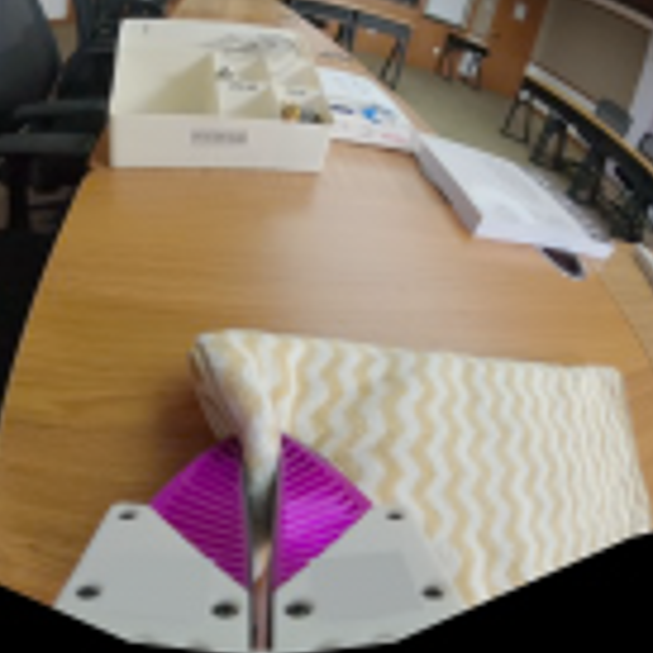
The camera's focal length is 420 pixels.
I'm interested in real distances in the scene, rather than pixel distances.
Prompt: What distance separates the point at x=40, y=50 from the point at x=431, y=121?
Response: around 123.8 in

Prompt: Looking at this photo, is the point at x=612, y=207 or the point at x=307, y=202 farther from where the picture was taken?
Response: the point at x=612, y=207

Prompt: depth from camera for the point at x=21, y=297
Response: around 21.9 in

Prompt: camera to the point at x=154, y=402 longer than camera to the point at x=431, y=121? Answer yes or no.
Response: no

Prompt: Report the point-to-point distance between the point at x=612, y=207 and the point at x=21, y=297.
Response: around 168.9 in

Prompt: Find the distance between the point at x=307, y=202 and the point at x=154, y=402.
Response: around 9.2 in

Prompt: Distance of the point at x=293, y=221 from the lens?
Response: around 13.2 in

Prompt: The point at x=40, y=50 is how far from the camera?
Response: around 31.4 in

